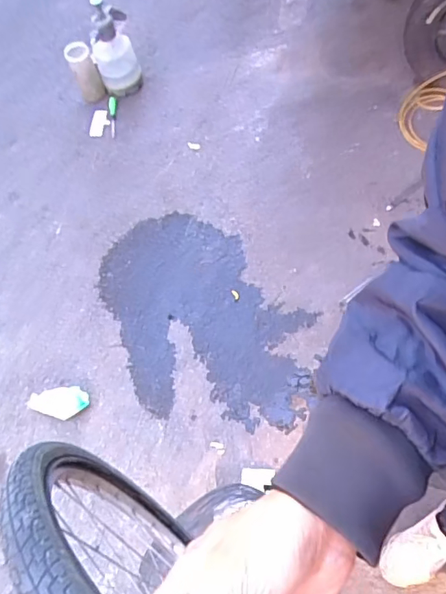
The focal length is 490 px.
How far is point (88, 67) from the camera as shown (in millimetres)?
1727

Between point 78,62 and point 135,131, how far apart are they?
277mm

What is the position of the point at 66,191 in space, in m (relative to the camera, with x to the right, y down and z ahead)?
(-0.526, -0.355, 1.706)

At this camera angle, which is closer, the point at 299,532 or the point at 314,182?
the point at 299,532

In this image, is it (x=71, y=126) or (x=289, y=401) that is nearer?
(x=289, y=401)

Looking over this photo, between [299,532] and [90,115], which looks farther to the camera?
[90,115]

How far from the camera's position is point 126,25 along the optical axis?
184.2 cm

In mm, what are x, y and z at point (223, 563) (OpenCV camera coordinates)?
(1, 141, 257)

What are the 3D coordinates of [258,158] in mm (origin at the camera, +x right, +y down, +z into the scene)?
(127, -482, 1732)

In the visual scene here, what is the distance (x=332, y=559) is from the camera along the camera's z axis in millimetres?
280

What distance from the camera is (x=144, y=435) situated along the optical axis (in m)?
1.378

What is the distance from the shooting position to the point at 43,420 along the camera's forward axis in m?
1.439

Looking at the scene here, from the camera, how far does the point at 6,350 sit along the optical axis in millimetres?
1527

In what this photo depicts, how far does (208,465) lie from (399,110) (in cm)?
140.8

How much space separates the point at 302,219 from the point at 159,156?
0.563 metres

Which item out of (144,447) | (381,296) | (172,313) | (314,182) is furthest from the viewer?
(314,182)

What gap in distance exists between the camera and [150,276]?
1586mm

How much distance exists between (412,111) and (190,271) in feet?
3.254

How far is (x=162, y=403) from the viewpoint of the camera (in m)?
1.411

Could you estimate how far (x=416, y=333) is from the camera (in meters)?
0.309

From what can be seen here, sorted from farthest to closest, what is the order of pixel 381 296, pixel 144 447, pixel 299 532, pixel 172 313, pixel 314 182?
pixel 314 182 → pixel 172 313 → pixel 144 447 → pixel 381 296 → pixel 299 532

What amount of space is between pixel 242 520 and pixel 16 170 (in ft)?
5.614

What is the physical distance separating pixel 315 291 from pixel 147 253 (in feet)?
1.815
